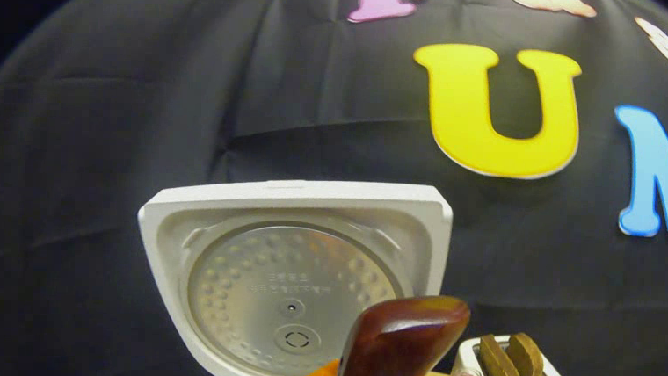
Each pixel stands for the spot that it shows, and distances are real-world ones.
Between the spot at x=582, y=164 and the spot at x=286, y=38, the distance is 74.4 cm.
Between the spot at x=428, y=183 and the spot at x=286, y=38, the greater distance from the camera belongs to the spot at x=286, y=38.
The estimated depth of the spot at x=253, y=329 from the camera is 18.0 cm.
